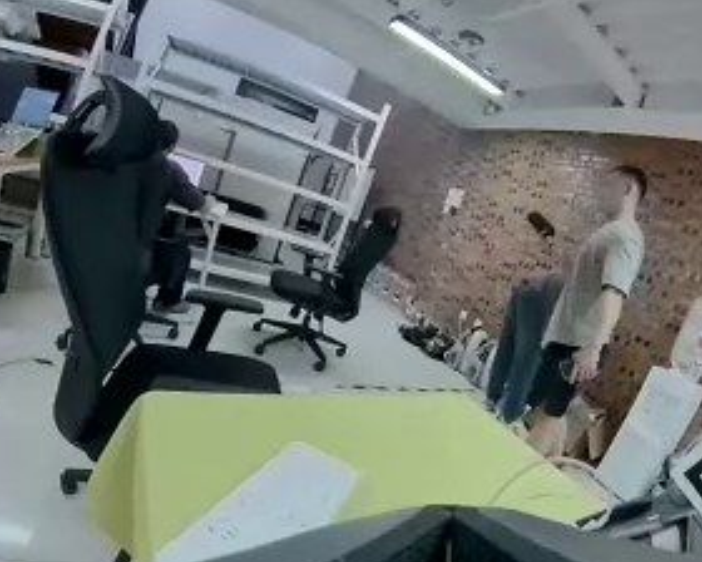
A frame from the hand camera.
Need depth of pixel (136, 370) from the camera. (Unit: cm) 101.4 centimeters
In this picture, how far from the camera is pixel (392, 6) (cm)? 312.0 centimeters
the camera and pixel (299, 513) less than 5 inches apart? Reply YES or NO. NO
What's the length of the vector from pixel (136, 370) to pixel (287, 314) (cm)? 202.1 centimeters
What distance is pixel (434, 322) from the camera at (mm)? 4096 millimeters
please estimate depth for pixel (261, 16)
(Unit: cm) 333.3 centimeters
